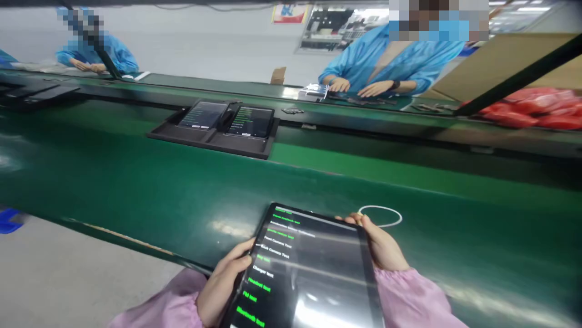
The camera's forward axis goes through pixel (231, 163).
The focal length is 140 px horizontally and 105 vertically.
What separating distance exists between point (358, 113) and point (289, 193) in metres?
0.690

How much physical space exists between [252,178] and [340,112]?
2.185 feet

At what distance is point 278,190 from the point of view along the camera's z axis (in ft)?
1.206

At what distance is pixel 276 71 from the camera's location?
3.987ft

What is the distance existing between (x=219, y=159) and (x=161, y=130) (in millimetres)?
273

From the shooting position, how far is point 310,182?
374 mm

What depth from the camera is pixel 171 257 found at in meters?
0.267

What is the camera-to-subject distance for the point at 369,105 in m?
0.765

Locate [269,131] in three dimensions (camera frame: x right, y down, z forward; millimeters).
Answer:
(135, -154, 517)

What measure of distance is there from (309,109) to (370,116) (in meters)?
0.262

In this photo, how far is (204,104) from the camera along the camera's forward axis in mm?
659

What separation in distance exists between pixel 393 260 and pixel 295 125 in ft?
1.852

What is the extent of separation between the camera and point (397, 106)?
78.0cm

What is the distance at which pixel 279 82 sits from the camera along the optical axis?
4.182 ft

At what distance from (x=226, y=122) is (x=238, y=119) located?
51 mm

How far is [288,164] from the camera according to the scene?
418 mm

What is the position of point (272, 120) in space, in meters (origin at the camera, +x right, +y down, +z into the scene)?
(0.163, -0.235, 0.578)

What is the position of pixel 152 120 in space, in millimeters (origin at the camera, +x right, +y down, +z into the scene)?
(-323, -236, 588)
